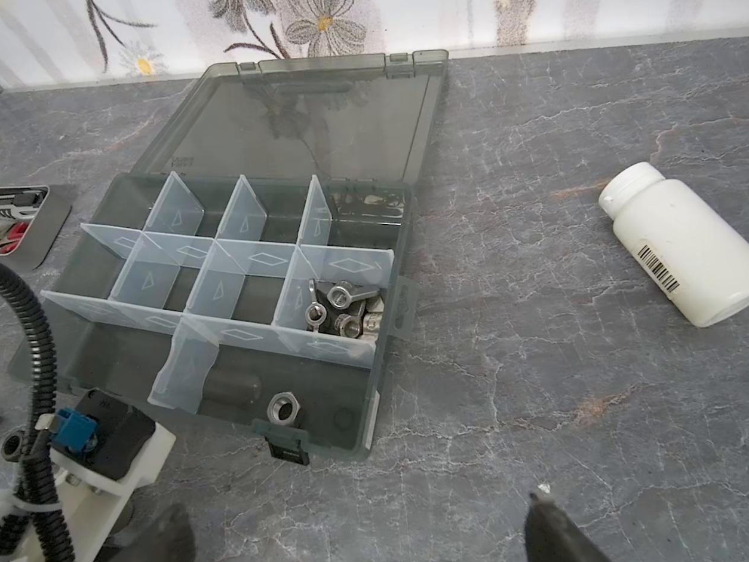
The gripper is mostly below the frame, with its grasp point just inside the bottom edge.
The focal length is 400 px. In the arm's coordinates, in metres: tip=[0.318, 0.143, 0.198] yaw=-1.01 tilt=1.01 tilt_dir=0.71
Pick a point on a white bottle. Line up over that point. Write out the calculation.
White bottle: at (687, 244)
Going straight down, the gripper lands at: (421, 546)
Gap right in the image ≈ 0.181 m
Gap up in the image ≈ 0.153 m
Image right, in the arm's axes = (cos(yaw), sin(yaw)) = (cos(-1.01), sin(-1.01)) = (0.532, -0.847)
Image up, in the arm's axes = (-sin(yaw), cos(yaw)) = (0.847, 0.532)
Move = gap right * image right + gap up * image up = 0.181 * (0.532, -0.847) + 0.153 * (0.847, 0.532) = (0.226, -0.072) m
Goal = tip + move = (0.318, 0.143) + (0.226, -0.072) = (0.544, 0.071) m
Length of the move = sqrt(0.226^2 + (-0.072)^2) = 0.237 m
Lined up before moving (within 0.02 m)? 0.237 >= 0.02, so no
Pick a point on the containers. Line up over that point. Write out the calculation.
Containers: at (343, 312)
Going straight down, the gripper lands at: (421, 546)
Gap right in the image ≈ -0.048 m
Gap up in the image ≈ 0.149 m
Image right, in the arm's axes = (cos(yaw), sin(yaw)) = (cos(-1.01), sin(-1.01)) = (0.532, -0.847)
Image up, in the arm's axes = (-sin(yaw), cos(yaw)) = (0.847, 0.532)
Move = gap right * image right + gap up * image up = -0.048 * (0.532, -0.847) + 0.149 * (0.847, 0.532) = (0.101, 0.120) m
Goal = tip + move = (0.318, 0.143) + (0.101, 0.120) = (0.419, 0.263) m
Length of the move = sqrt(0.101^2 + 0.120^2) = 0.157 m
Lined up before moving (within 0.02 m)? 0.157 >= 0.02, so no
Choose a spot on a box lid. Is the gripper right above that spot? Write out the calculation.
Box lid: at (308, 114)
Going straight down, the gripper lands at: (421, 546)
Gap right in the image ≈ -0.092 m
Gap up in the image ≈ 0.385 m
Image right, in the arm's axes = (cos(yaw), sin(yaw)) = (cos(-1.01), sin(-1.01)) = (0.532, -0.847)
Image up, in the arm's axes = (-sin(yaw), cos(yaw)) = (0.847, 0.532)
Move = gap right * image right + gap up * image up = -0.092 * (0.532, -0.847) + 0.385 * (0.847, 0.532) = (0.277, 0.283) m
Goal = tip + move = (0.318, 0.143) + (0.277, 0.283) = (0.595, 0.426) m
Length of the move = sqrt(0.277^2 + 0.283^2) = 0.396 m
Lined up (within 0.02 m)? 0.396 >= 0.02, so no
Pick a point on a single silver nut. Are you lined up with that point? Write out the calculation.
Single silver nut: at (283, 408)
Going straight down, the gripper lands at: (421, 546)
Gap right in the image ≈ -0.095 m
Gap up in the image ≈ 0.083 m
Image right, in the arm's axes = (cos(yaw), sin(yaw)) = (cos(-1.01), sin(-1.01)) = (0.532, -0.847)
Image up, in the arm's axes = (-sin(yaw), cos(yaw)) = (0.847, 0.532)
Move = gap right * image right + gap up * image up = -0.095 * (0.532, -0.847) + 0.083 * (0.847, 0.532) = (0.020, 0.125) m
Goal = tip + move = (0.318, 0.143) + (0.020, 0.125) = (0.338, 0.268) m
Length of the move = sqrt(0.020^2 + 0.125^2) = 0.127 m
Lined up (within 0.02 m)? 0.127 >= 0.02, so no
